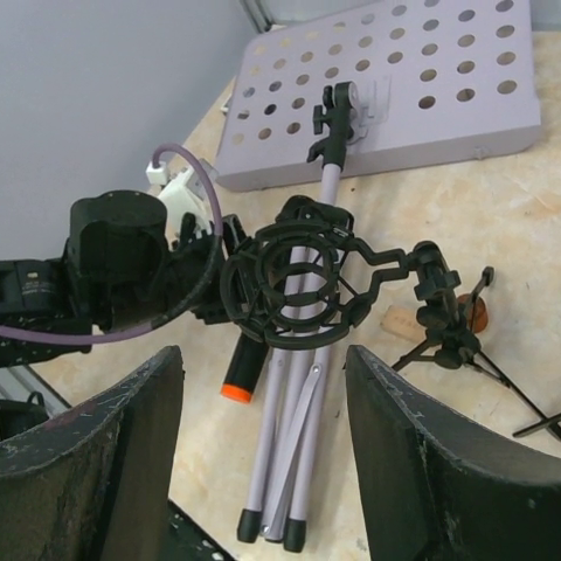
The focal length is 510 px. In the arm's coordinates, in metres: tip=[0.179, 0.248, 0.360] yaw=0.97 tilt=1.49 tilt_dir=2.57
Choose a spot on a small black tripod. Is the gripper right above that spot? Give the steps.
Small black tripod: pixel (447, 316)
Spot straight below the gripper: (450, 533)
Error right in the image: about 0.042 m
Error up in the image: about 0.114 m
Image right, in the arm's axes = (cos(yaw), sin(yaw)) = (cos(0.97), sin(0.97)) = (0.565, 0.825)
Image up, in the arm's axes = (-sin(yaw), cos(yaw)) = (-0.825, 0.565)
Move = error right * image right + error up * image up = 0.042 * (0.565, 0.825) + 0.114 * (-0.825, 0.565) = (-0.070, 0.099) m
New position = tip + move = (0.179, 0.248) + (-0.070, 0.099) = (0.109, 0.347) m
Distance to move = sqrt((-0.070)^2 + 0.099^2) = 0.121 m
Lined up (within 0.02 m)? 0.121 >= 0.02, so no
